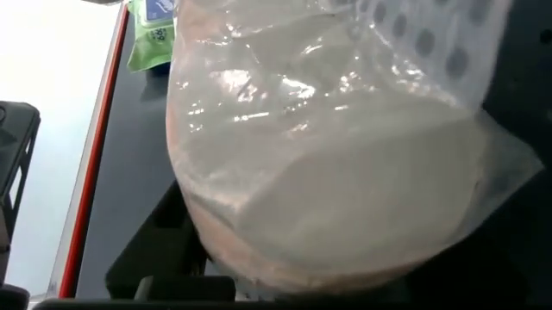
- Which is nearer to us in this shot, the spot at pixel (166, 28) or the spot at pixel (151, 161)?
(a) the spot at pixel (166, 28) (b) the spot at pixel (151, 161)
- (b) the spot at pixel (151, 161)
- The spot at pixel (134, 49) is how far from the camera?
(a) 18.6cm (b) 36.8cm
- (b) 36.8cm
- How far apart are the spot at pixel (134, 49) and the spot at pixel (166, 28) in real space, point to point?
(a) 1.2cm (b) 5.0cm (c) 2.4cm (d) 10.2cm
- (b) 5.0cm
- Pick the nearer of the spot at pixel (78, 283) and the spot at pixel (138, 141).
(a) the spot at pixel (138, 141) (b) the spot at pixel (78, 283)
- (b) the spot at pixel (78, 283)
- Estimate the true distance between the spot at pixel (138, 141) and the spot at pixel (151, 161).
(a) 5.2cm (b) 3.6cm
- (b) 3.6cm
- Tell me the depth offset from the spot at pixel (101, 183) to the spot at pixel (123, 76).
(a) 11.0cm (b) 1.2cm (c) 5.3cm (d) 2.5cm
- (a) 11.0cm
